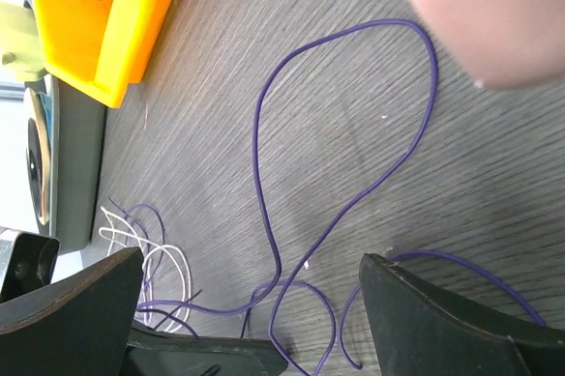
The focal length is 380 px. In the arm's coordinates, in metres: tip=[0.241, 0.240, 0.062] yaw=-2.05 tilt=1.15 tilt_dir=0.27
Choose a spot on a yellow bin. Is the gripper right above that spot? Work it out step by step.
Yellow bin: at (116, 46)
Going straight down, the gripper lands at: (337, 251)
Error right in the picture ≈ -0.193 m
Error up in the picture ≈ 0.129 m
Picture right, in the arm's axes = (cos(yaw), sin(yaw)) = (cos(-2.05), sin(-2.05)) = (-0.461, -0.887)
Picture up, in the arm's axes = (-sin(yaw), cos(yaw)) = (0.887, -0.461)
Move = error right · picture right + error up · picture up = -0.193 · (-0.461, -0.887) + 0.129 · (0.887, -0.461) = (0.203, 0.112) m
Target = tip + move = (0.241, 0.240) + (0.203, 0.112) = (0.444, 0.352) m
Length of the move = √(0.203² + 0.112²) = 0.232 m
Lined up (within 0.02 m)? 0.232 ≥ 0.02, so no
